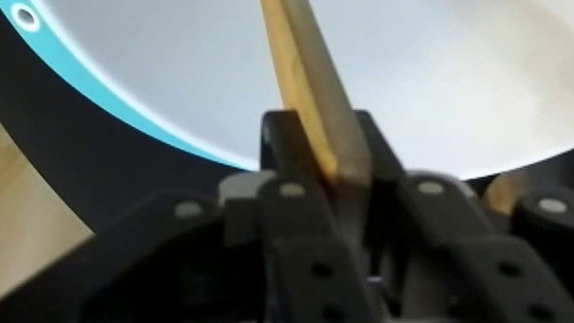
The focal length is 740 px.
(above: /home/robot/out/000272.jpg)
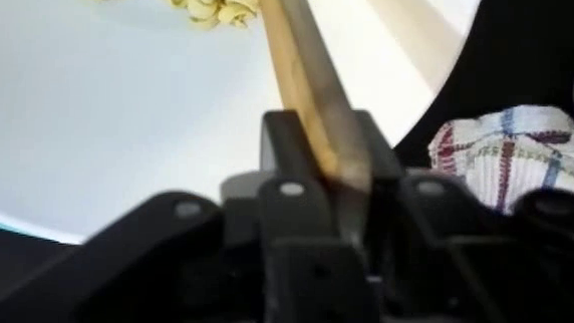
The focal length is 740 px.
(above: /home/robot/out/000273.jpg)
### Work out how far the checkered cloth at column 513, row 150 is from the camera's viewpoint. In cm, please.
52.2 centimetres

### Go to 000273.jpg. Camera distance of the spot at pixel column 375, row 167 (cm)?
14.3 centimetres

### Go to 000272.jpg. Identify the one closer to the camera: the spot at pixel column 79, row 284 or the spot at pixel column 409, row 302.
The spot at pixel column 79, row 284

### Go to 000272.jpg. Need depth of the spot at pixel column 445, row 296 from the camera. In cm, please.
11.2 centimetres

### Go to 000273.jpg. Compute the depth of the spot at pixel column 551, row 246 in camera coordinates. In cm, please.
12.3 centimetres

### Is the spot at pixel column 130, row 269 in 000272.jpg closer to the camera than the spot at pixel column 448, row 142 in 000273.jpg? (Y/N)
Y

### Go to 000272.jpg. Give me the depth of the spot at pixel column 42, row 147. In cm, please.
61.9 centimetres

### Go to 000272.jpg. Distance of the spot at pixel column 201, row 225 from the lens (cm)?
11.9 centimetres

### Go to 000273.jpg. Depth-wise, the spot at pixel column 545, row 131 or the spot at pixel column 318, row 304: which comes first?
The spot at pixel column 318, row 304

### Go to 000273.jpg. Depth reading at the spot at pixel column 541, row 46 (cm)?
48.1 centimetres

